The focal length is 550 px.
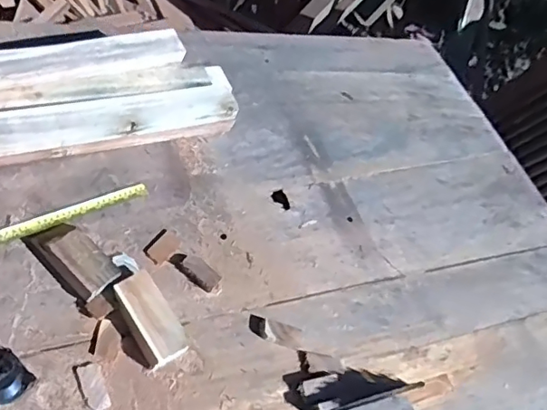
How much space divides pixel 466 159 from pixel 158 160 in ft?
2.50

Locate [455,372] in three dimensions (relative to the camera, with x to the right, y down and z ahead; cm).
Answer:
(29.6, 28.1, 97.9)

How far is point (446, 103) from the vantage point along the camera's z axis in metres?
1.47

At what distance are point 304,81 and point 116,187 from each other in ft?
1.83

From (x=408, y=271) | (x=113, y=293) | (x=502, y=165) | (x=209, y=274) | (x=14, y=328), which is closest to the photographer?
(x=14, y=328)

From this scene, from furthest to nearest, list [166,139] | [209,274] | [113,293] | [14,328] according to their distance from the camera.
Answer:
[166,139] > [209,274] > [113,293] > [14,328]

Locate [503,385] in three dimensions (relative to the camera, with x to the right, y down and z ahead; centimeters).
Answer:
(38.2, 30.8, 101.2)

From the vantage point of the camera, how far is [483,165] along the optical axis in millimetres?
1386

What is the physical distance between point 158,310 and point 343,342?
1.066 ft

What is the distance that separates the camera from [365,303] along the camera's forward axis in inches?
38.13

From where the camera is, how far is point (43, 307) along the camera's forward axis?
69.3 centimetres

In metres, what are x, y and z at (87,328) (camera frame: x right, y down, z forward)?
(-0.251, 0.167, 0.703)

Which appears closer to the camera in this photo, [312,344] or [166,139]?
[312,344]

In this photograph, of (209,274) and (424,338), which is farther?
(424,338)

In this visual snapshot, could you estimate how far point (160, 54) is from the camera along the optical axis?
949 millimetres

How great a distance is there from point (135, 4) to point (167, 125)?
1.58 meters

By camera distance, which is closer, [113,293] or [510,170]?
[113,293]

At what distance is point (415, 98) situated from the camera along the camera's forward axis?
4.721 ft

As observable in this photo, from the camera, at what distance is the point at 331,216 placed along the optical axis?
105.3 cm

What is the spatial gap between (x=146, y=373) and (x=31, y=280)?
0.20 metres

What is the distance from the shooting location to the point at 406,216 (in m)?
1.15

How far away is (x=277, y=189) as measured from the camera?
40.40 inches

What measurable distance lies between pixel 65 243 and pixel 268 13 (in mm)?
2157
